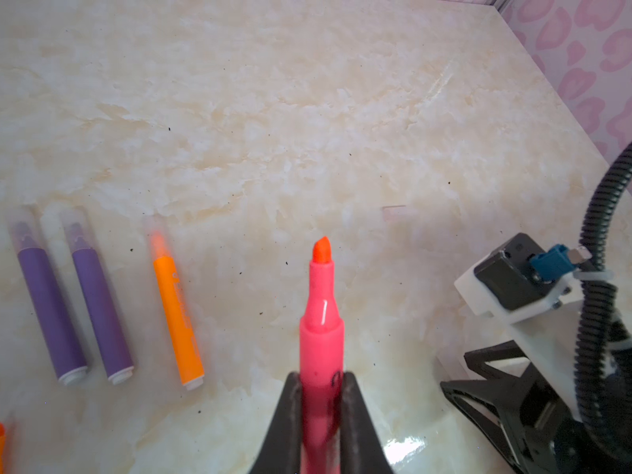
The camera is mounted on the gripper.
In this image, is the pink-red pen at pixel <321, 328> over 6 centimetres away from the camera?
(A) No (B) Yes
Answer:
(B)
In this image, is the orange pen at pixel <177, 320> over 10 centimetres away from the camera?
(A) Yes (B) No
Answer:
(A)
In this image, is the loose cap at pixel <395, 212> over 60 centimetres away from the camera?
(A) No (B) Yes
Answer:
(A)
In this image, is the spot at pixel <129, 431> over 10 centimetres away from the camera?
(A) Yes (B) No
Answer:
(A)
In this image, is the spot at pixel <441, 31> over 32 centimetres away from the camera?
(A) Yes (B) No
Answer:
(A)
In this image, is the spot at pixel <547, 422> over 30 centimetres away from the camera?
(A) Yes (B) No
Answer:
(B)
